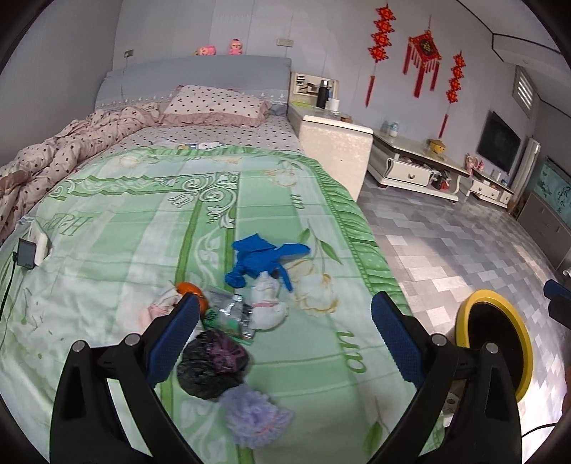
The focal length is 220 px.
> Determine whether the surface at (126,289) is positioned farther from the camera than the surface at (282,48).
No
> How far off is the surface at (435,189) from whoever took this picture (metres)?
Around 2.071 m
> Find the depth of the surface at (367,134). Measure in metres.
Around 1.180 m
> Please report the distance between the lens and the surface at (398,396). Measure in metres.
Around 0.188 m
> Is the surface at (178,379) or is the surface at (361,302) the farther one from the camera?
The surface at (361,302)
